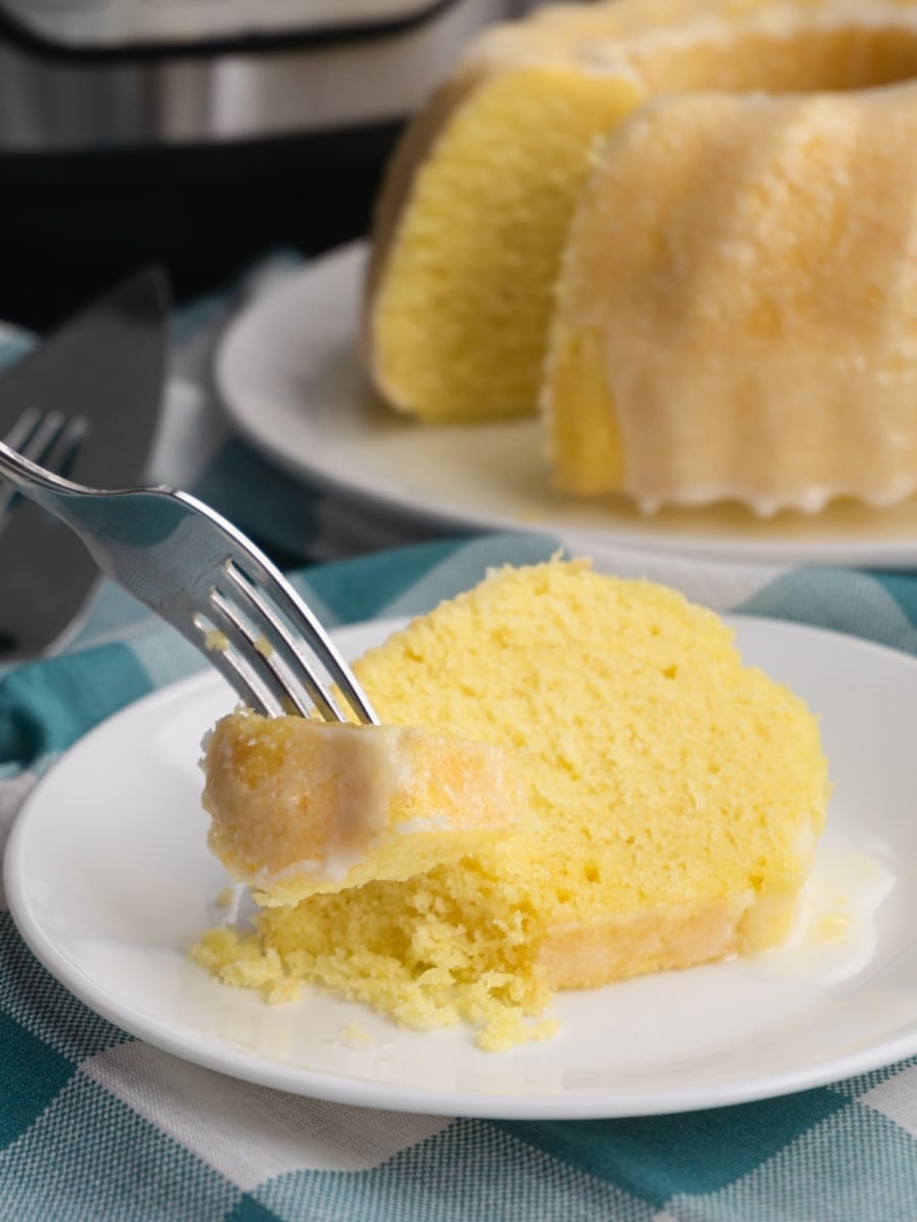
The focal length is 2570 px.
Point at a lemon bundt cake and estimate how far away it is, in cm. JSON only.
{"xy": [600, 800], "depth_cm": 43.2}
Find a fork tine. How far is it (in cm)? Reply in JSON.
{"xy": [294, 642], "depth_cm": 43.2}
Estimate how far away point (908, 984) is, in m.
0.404
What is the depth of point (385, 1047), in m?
0.398
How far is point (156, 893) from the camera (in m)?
0.439
